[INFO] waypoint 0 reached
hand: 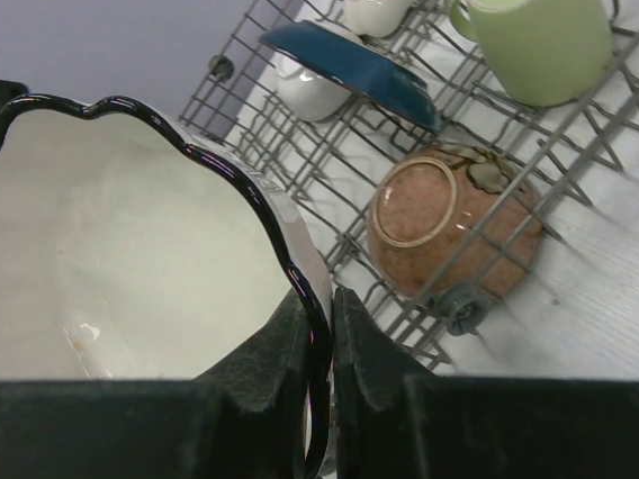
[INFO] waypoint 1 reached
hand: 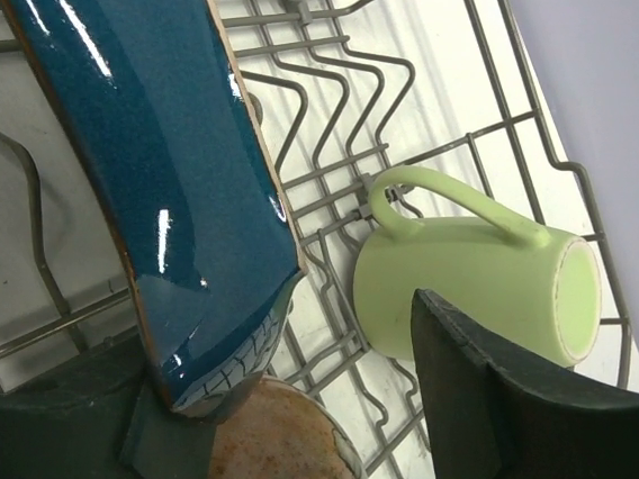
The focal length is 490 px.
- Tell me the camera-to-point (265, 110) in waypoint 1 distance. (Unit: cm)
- Approx. 26cm.
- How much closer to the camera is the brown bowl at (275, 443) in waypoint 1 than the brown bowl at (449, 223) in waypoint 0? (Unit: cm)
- 15cm.
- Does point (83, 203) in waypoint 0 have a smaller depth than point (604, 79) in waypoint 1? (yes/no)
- Yes.
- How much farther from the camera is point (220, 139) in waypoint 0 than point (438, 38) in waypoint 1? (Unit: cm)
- 29cm.
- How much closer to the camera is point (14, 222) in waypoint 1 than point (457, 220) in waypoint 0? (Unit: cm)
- 13cm.
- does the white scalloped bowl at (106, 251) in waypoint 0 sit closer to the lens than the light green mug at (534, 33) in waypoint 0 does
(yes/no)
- Yes.
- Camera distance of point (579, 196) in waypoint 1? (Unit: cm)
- Approx. 51cm.
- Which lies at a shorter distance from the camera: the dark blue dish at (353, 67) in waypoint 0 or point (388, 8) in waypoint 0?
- The dark blue dish at (353, 67) in waypoint 0.
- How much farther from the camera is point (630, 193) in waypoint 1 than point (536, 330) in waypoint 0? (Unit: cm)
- 17cm.
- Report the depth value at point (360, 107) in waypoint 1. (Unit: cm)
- Approx. 31cm.
